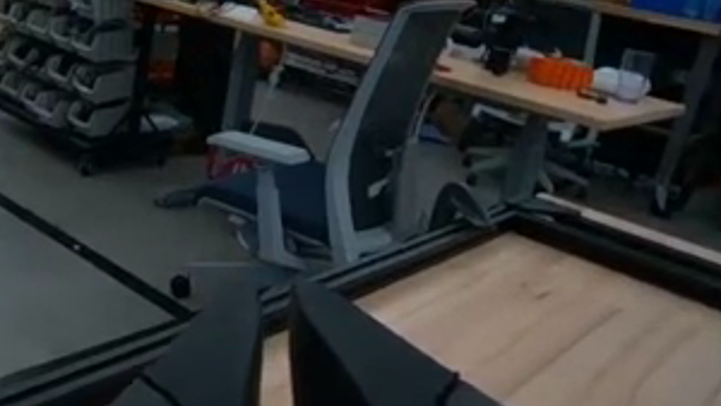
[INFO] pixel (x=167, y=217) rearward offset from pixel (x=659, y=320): 2.01 m.
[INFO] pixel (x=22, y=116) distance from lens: 3.07 m.
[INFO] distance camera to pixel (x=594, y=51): 3.84 m.
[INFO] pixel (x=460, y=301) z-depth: 0.63 m.
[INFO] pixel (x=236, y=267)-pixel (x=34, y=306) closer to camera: Pixel (x=34, y=306).
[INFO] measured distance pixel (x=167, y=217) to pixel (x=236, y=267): 0.53 m.
